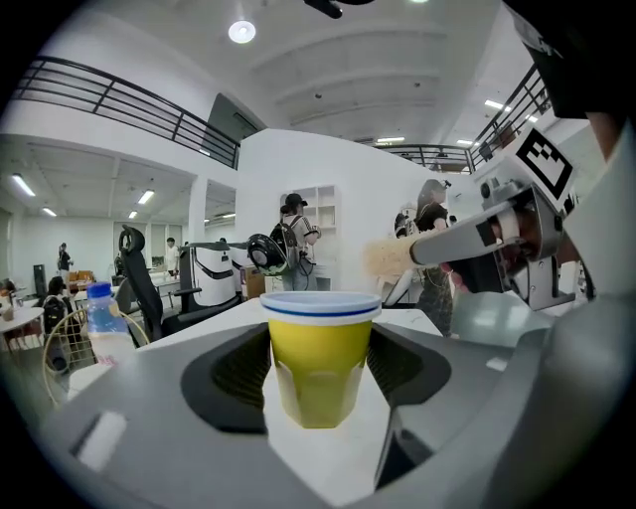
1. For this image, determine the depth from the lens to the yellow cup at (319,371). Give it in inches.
2.3 inches
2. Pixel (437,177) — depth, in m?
1.820 metres
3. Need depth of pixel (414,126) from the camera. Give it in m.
4.612 metres
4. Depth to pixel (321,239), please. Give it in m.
2.316 metres
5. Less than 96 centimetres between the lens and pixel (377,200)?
no
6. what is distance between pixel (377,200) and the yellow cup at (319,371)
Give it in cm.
240.1 centimetres
